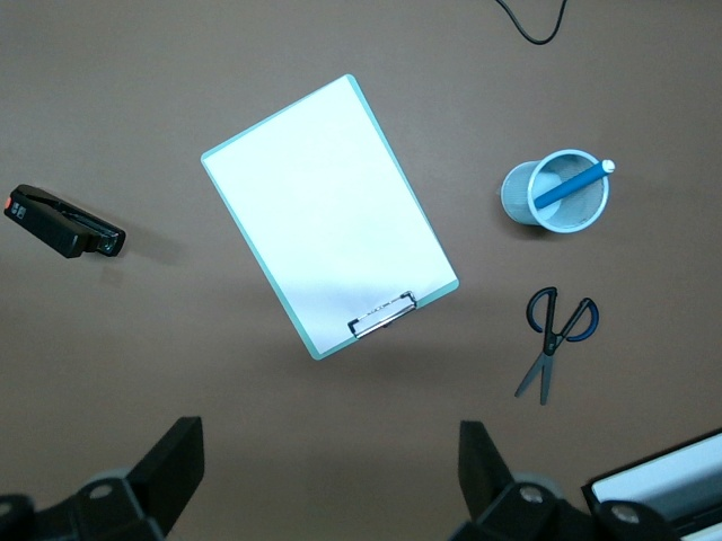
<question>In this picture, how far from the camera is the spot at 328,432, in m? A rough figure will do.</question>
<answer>Looks like 0.61 meters.</answer>
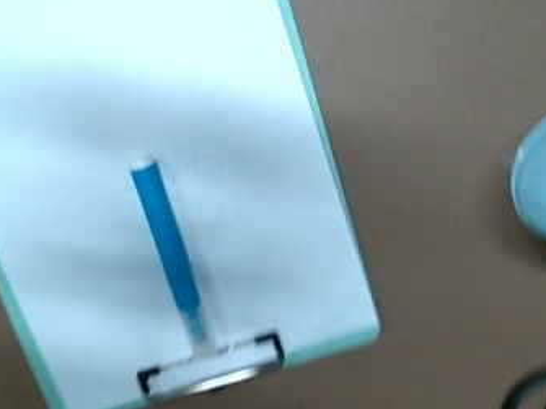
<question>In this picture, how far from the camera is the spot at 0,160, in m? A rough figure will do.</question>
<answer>Looks like 0.36 meters.</answer>
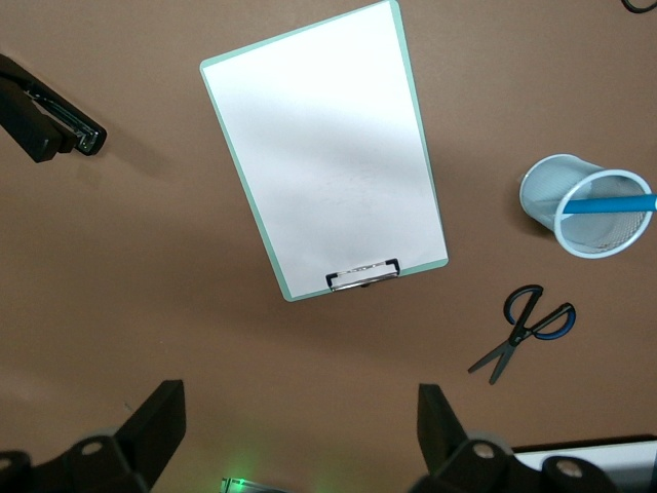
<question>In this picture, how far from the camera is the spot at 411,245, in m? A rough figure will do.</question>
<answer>Looks like 0.50 meters.</answer>
